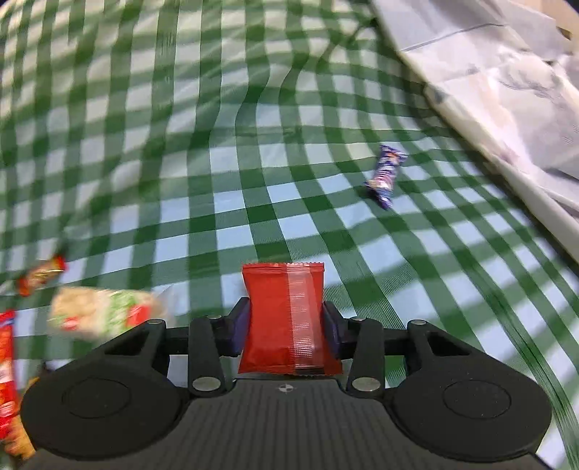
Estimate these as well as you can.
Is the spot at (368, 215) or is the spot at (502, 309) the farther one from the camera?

The spot at (368, 215).

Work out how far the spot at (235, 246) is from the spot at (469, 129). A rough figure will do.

377 mm.

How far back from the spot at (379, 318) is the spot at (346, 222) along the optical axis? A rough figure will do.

78 mm.

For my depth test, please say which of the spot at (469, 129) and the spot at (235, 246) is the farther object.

The spot at (469, 129).

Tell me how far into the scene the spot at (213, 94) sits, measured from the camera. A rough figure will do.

278 mm.

